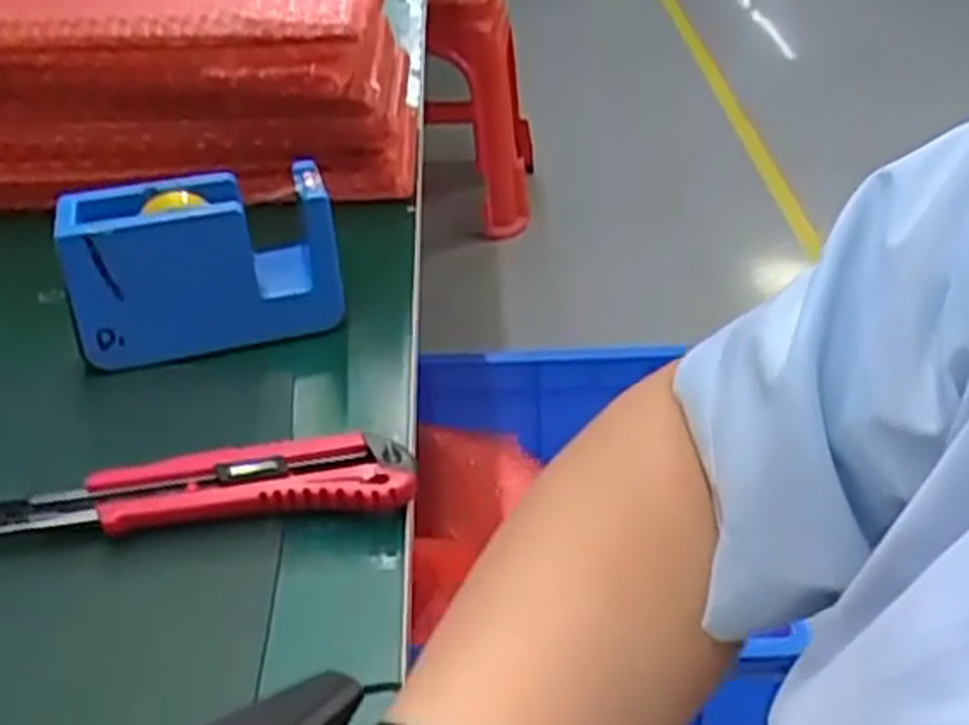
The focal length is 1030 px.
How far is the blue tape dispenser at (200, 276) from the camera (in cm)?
52.6
